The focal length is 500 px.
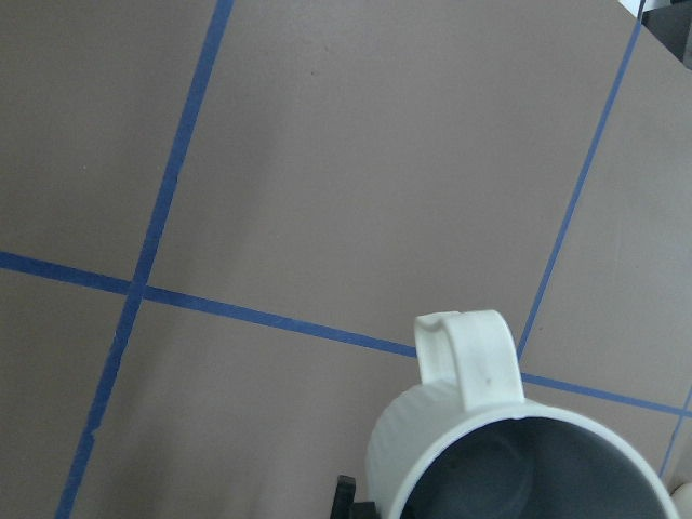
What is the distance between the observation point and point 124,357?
345 millimetres

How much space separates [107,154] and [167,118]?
0.044 meters

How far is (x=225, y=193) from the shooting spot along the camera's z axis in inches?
14.07

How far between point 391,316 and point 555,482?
0.246m

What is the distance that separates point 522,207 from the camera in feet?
1.652

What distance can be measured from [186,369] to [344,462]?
0.580 ft

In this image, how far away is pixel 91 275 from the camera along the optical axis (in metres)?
0.326

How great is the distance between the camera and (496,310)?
514mm

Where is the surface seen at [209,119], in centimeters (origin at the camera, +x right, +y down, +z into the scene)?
(-9.3, -9.7, 34.3)

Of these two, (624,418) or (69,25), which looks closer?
(69,25)

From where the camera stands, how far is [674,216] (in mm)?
636

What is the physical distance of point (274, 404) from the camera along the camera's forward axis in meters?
0.408

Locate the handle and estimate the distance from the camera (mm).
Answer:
(467, 362), 182 mm

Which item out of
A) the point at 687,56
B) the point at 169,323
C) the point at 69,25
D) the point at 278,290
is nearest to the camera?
the point at 69,25

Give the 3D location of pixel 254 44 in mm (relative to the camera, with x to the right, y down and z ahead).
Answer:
(-63, -150, 347)

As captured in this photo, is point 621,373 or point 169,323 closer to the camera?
point 169,323

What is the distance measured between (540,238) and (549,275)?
47 millimetres

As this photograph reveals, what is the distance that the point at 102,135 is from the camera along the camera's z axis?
0.313m
